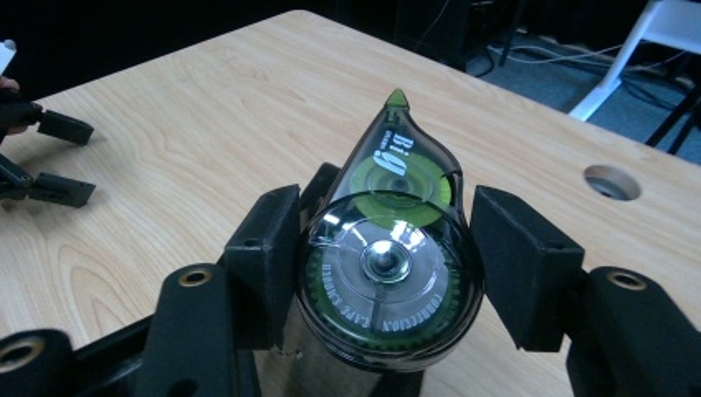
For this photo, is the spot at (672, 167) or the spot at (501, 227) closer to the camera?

Of the spot at (672, 167) and the spot at (501, 227), the shallower in depth is the spot at (501, 227).

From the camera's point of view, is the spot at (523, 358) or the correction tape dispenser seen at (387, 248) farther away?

Between the correction tape dispenser seen at (387, 248) and the spot at (523, 358), the one lying at greater depth is the spot at (523, 358).

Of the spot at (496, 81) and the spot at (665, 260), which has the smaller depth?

In this photo, of the spot at (496, 81) and the spot at (665, 260), the one closer to the camera is the spot at (665, 260).

